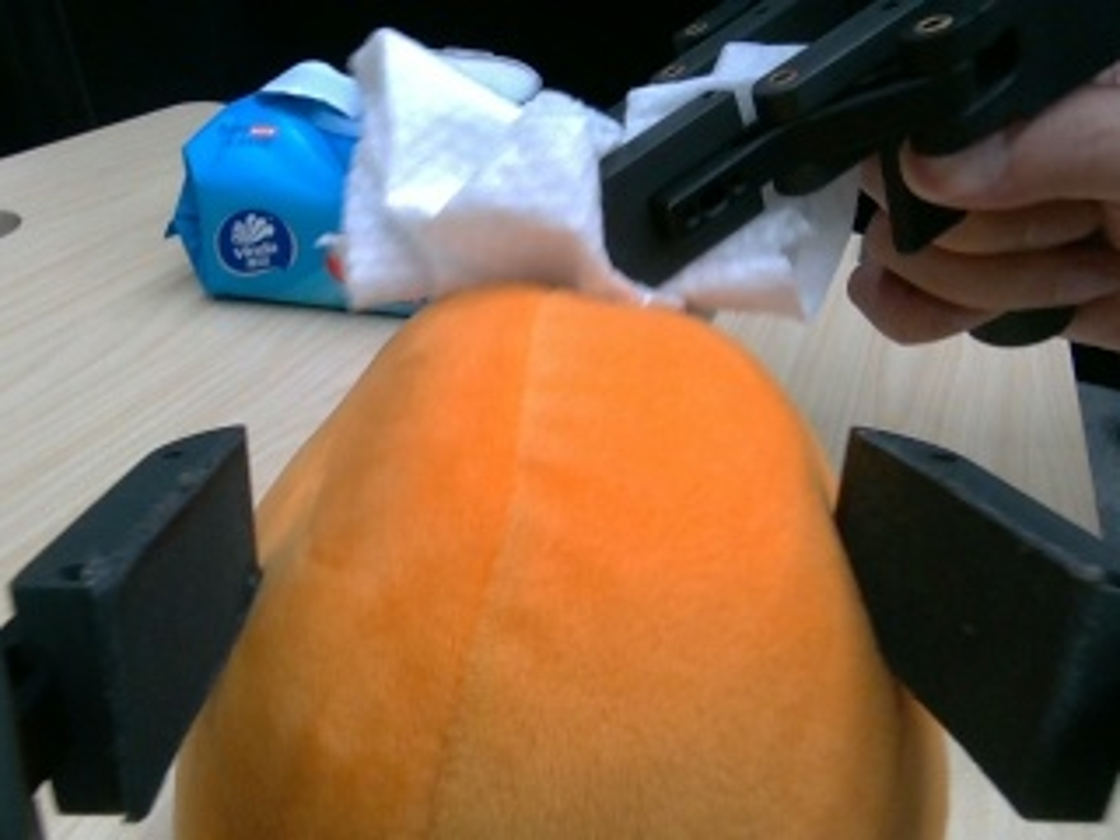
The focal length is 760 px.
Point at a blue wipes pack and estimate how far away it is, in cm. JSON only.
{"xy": [267, 159], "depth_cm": 31.0}
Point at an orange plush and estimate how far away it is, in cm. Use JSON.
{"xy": [554, 656], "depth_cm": 7.3}
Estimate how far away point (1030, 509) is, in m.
0.07
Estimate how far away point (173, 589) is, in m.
0.07
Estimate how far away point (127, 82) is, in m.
1.34
